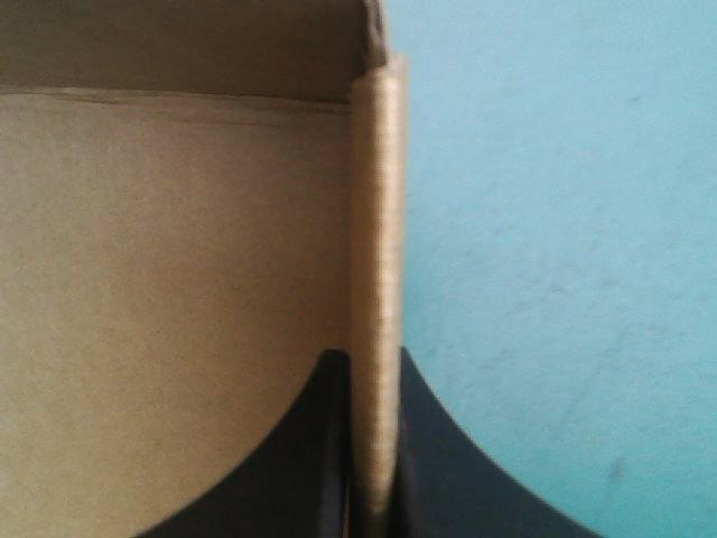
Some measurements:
1. Of the surface at [473, 325] and the surface at [340, 456], which has the smaller depth?
surface at [340, 456]
2. Please tell me the depth of the surface at [653, 263] as seen from the camera. Report lengths in cm. Just the number.
21.8
3. Give me the range from the camera to the surface at [478, 392]. Report lengths in cm. Just the number.
21.8
4. Estimate depth: the surface at [578, 402]. Report lengths in cm. Just the number.
22.2
5. What distance separates the surface at [623, 321] from the camera? Report lengths in cm. Just the number.
22.0
6. How long would a straight line from the surface at [478, 392] to the surface at [340, 456] be? Report lengths in cm. Just the number.
14.8
7. At what distance from the camera does the surface at [589, 198] appear? Report lengths in cm. Just the number.
21.3
